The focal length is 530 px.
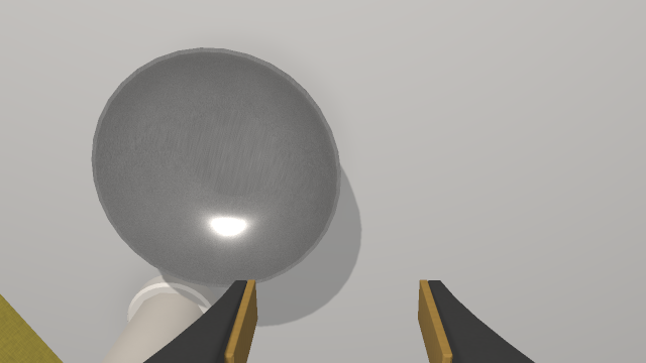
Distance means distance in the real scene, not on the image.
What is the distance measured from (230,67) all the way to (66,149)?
18.3cm

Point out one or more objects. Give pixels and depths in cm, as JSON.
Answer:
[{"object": "bowl", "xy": [216, 166], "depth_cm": 48.3}]

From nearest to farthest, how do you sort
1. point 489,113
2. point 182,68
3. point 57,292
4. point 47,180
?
point 182,68, point 489,113, point 47,180, point 57,292

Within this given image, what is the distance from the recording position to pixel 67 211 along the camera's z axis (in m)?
0.508

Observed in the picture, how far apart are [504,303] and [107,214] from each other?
14.67 inches

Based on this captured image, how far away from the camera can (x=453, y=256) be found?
50.4cm

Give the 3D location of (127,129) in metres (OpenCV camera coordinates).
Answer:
(-0.162, -0.043, 0.442)

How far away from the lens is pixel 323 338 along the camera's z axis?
539 mm

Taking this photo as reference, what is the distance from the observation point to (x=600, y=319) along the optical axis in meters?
0.518

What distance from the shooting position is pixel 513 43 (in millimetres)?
441

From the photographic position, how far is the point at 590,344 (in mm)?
527

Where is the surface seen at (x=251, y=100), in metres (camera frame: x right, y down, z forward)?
(-0.061, -0.070, 0.459)

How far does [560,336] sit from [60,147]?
0.512 m

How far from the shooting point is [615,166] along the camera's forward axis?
1.541 feet

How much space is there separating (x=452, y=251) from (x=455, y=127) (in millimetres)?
120

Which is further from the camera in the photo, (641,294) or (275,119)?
(641,294)

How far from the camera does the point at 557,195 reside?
0.480 m

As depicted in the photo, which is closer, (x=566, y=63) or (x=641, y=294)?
(x=566, y=63)
